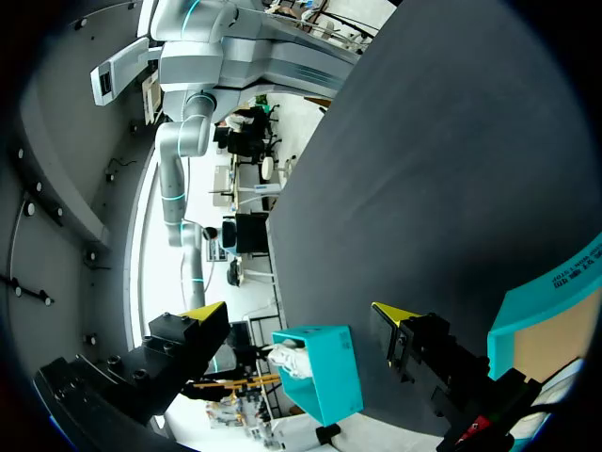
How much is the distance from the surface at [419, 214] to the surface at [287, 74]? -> 29.9 inches
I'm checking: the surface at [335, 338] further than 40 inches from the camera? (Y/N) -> N
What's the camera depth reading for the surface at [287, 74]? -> 25.5 inches
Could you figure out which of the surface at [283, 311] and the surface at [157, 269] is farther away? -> the surface at [157, 269]
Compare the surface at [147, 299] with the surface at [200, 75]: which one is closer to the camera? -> the surface at [200, 75]
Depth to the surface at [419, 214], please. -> 12.6 inches
